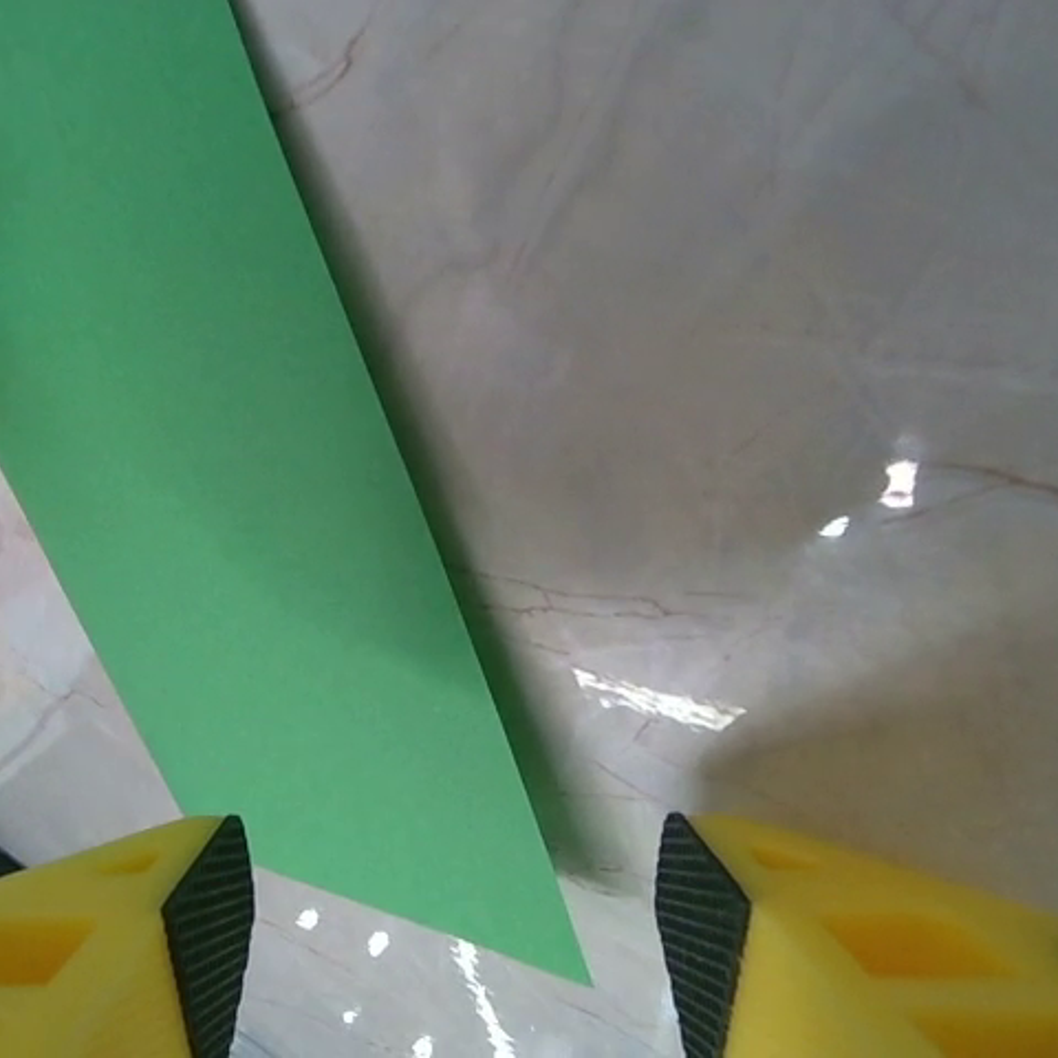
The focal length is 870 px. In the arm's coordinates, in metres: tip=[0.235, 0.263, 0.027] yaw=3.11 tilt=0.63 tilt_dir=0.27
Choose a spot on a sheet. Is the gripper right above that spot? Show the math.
Sheet: at (166, 441)
Where the gripper would land: (539, 744)
Error right in the picture ≈ -0.059 m
Error up in the picture ≈ 0.024 m
Picture right, in the arm's axes = (cos(yaw), sin(yaw)) = (cos(3.11), sin(3.11)) = (-1.000, 0.032)
Picture up, in the arm's axes = (-sin(yaw), cos(yaw)) = (-0.032, -1.000)
Move = error right × picture right + error up × picture up = -0.059 × (-1.000, 0.032) + 0.024 × (-0.032, -1.000) = (0.058, -0.026) m
Target = tip + move = (0.235, 0.263) + (0.058, -0.026) = (0.293, 0.237) m
Length of the move = √(0.058² + (-0.026)²) = 0.064 m
Lined up (within 0.02 m)? 0.064 ≥ 0.02, so no
